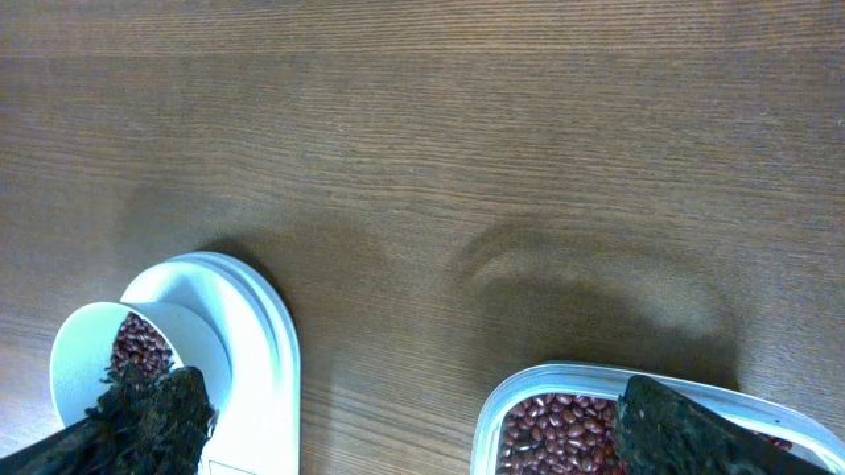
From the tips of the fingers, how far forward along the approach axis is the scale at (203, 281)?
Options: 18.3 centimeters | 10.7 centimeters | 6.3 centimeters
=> 18.3 centimeters
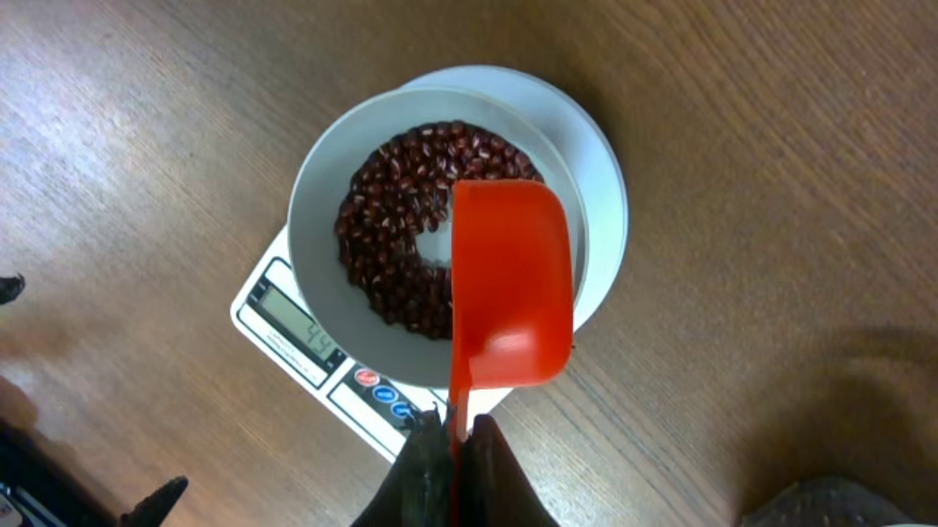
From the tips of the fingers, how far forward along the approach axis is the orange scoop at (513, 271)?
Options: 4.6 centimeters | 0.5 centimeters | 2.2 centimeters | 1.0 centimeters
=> 2.2 centimeters
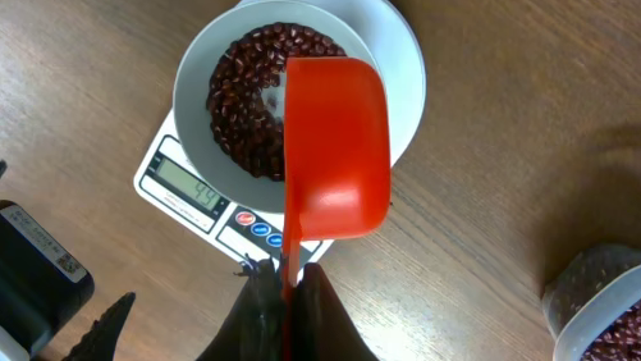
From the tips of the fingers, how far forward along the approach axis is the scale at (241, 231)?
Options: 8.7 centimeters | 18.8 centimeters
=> 18.8 centimeters
